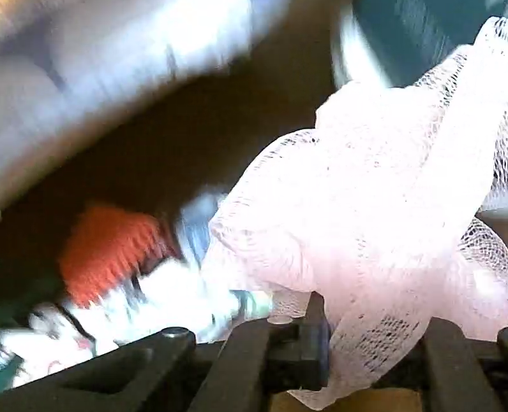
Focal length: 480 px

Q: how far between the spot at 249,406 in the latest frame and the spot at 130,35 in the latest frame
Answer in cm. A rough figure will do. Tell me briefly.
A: It comes to 17 centimetres.
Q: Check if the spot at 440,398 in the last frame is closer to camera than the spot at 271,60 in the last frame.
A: yes
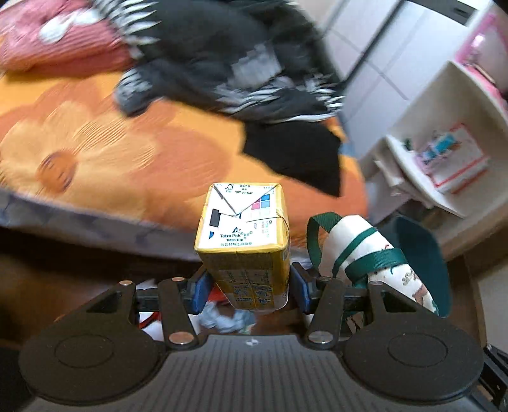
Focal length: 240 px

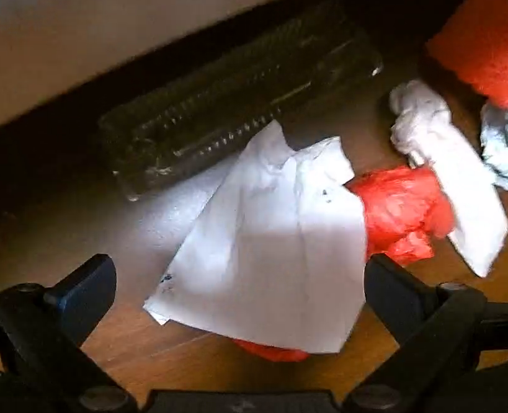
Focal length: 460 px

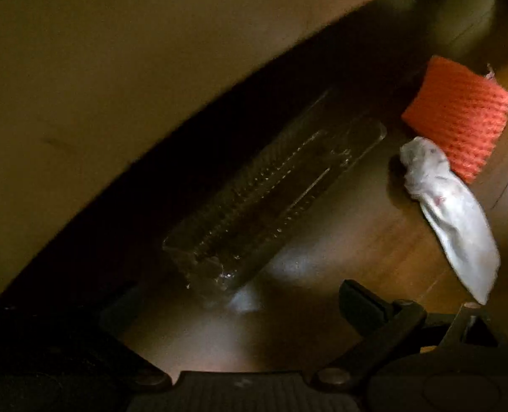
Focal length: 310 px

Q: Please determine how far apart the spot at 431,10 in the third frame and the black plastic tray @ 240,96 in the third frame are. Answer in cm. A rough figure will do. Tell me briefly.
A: approx 16 centimetres
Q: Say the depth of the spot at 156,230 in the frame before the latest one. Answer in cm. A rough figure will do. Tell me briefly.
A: Roughly 30 centimetres.
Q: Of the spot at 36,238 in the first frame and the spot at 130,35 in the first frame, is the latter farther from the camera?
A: no
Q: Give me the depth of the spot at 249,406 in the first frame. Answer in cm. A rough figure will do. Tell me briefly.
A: About 7 centimetres.
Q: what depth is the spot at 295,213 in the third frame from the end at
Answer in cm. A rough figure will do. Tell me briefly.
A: It's roughly 41 centimetres from the lens.
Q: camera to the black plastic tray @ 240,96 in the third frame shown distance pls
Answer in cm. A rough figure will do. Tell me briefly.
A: Depth: 30 centimetres.
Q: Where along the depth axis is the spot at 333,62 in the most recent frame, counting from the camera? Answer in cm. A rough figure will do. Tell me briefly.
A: It's 26 centimetres away.
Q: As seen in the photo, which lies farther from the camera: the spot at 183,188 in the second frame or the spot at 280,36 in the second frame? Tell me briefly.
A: I'd go with the spot at 280,36 in the second frame.
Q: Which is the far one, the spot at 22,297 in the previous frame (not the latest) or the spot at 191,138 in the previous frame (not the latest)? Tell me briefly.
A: The spot at 191,138 in the previous frame (not the latest), I'd say.
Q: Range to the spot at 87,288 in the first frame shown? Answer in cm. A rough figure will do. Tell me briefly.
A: Maybe 37 centimetres.
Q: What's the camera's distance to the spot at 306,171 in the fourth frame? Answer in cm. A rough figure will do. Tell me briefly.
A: The spot at 306,171 in the fourth frame sits about 24 centimetres away.
